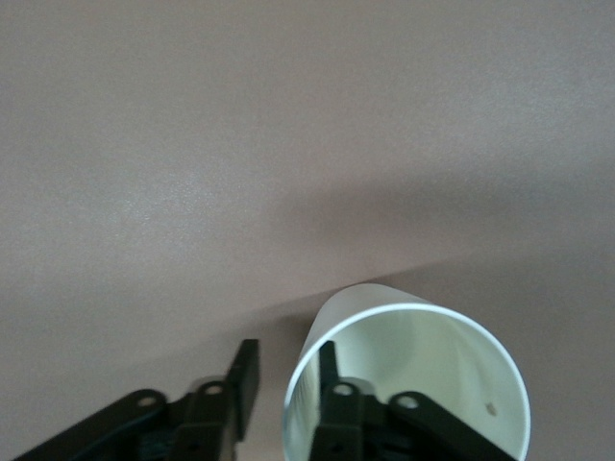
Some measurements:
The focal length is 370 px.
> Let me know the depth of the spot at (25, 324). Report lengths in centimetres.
19.8 centimetres
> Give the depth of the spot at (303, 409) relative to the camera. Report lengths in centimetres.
14.4 centimetres
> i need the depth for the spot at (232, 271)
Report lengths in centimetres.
19.5 centimetres
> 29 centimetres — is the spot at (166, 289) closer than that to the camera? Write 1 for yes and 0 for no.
1
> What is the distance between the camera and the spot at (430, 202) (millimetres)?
191 millimetres
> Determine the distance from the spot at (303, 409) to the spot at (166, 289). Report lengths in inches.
3.9 inches
